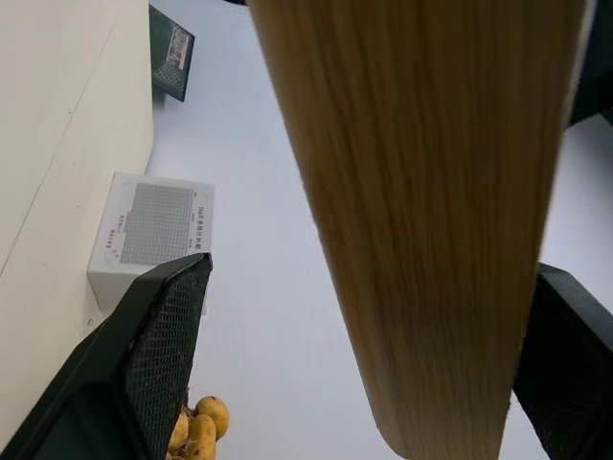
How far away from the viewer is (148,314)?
0.218ft

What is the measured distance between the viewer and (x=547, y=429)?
72mm

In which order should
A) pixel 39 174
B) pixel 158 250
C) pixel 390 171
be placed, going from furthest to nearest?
pixel 158 250 > pixel 39 174 > pixel 390 171

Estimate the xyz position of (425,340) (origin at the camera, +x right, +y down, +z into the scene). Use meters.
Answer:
(0.024, 0.021, 0.071)

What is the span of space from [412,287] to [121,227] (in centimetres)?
50.7

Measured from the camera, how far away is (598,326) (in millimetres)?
62

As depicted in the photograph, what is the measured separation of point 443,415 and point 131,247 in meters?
0.477

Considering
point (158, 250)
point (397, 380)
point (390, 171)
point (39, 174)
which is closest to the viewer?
point (390, 171)

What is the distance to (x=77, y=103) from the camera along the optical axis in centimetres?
39.4

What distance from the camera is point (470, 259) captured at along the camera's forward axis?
61 millimetres

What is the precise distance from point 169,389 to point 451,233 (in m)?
0.060

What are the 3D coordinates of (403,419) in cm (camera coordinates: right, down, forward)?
(2.6, 4.8, 9.4)

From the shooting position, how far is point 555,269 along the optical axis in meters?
0.075

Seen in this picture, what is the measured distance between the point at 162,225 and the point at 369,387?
477 mm

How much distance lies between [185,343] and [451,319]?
55 mm

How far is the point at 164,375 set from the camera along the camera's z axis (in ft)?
0.229

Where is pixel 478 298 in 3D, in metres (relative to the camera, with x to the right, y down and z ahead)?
(0.031, 0.012, 0.064)

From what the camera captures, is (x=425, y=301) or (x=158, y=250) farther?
(x=158, y=250)

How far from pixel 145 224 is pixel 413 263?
0.508 m

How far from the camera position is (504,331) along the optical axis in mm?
68

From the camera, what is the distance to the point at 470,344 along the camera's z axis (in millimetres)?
70

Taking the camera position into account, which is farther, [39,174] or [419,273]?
[39,174]

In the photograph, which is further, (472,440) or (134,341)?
(472,440)
